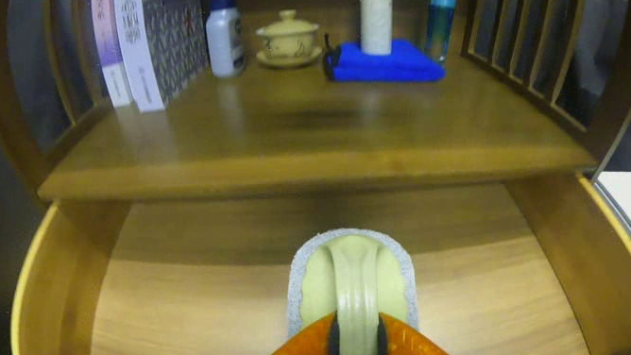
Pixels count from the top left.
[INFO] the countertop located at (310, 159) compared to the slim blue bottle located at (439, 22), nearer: the countertop
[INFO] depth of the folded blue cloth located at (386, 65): 33.6 cm
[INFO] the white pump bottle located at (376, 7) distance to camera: 34.3 cm
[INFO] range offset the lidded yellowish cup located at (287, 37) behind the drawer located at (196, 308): 9.4 cm
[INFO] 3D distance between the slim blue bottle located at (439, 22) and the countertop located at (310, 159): 30.8 cm
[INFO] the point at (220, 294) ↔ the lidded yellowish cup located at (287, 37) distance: 32.6 cm
